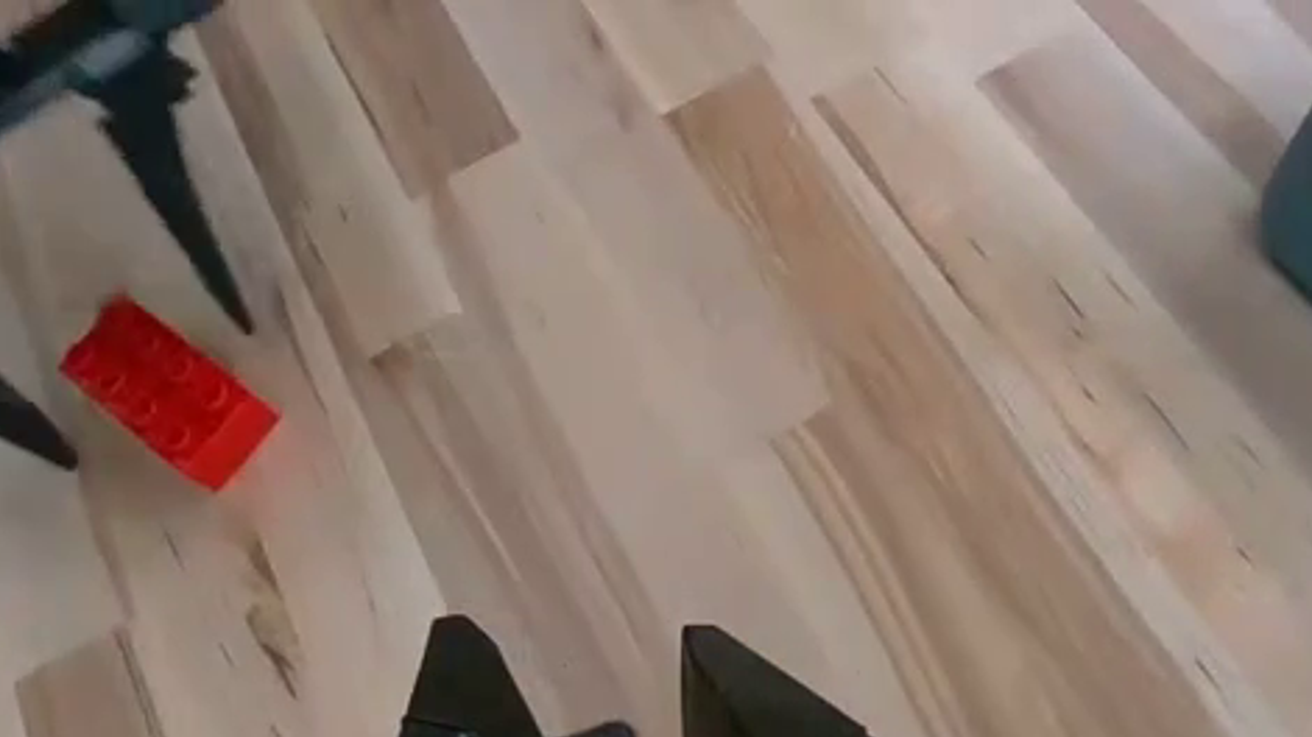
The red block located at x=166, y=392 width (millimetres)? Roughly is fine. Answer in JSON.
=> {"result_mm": 32}
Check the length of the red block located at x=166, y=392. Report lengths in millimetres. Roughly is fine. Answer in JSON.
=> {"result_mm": 64}
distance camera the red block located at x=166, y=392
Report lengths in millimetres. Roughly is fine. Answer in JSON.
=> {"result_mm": 274}
